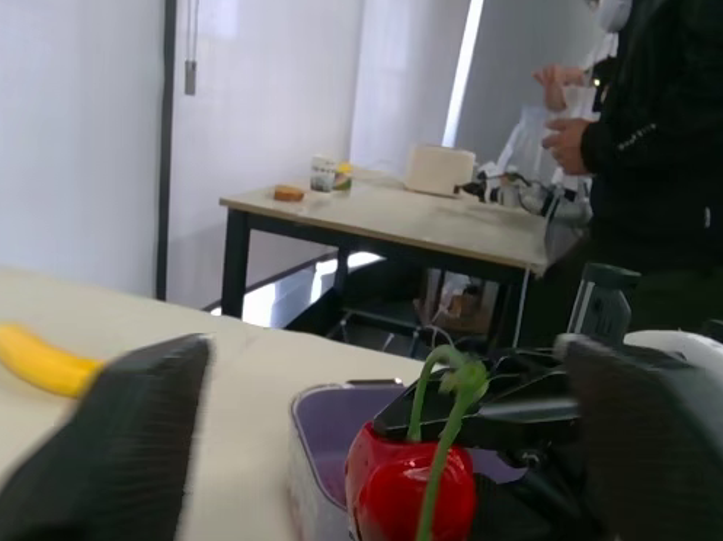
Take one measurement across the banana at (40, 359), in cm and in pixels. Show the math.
Real size ≈ 3.7 cm
Opposite edges: (30, 383), (47, 345)
Size in pixels = √((47 - 30)² + (383 - 345)²) = 42 px
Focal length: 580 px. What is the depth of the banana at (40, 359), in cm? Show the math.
Depth = focal length · real size / size in pixels = 580 · 3.7 / 42 = 51.1 cm
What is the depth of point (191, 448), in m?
0.089
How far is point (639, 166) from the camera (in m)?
0.932
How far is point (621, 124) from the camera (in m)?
0.926
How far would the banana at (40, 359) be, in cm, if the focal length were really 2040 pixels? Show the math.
Depth = focal length · real size / size in pixels = 2040 · 3.7 / 42 = 179.7 cm
